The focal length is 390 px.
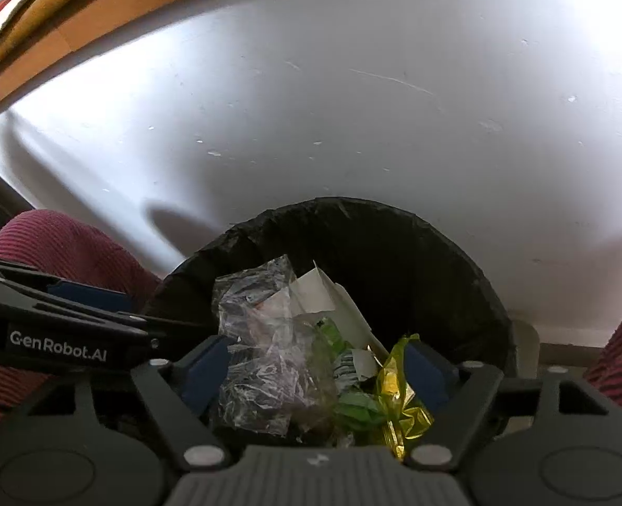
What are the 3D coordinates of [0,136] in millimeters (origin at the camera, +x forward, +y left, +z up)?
(438, 482, 179)

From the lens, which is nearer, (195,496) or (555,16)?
(195,496)

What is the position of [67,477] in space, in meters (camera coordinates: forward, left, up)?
(0.044, 0.038, -0.035)

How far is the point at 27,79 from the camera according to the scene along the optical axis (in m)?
0.28

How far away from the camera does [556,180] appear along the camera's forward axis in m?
0.23

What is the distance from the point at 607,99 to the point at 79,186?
23.75 inches

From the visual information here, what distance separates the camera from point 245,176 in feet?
1.14

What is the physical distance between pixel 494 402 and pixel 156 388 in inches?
2.92

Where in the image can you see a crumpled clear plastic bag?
[261, 351]

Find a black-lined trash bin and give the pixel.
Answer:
[402, 251]

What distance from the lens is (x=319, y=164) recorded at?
0.30m

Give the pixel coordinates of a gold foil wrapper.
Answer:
(397,403)

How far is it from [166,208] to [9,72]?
256 millimetres

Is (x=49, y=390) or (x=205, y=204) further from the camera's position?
(x=205, y=204)

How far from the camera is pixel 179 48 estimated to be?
0.783 feet

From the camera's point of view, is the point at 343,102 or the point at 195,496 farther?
the point at 343,102

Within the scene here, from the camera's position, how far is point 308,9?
19.1 centimetres

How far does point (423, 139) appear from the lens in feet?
0.81

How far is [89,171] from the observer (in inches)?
17.31

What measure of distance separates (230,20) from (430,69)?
0.415 feet
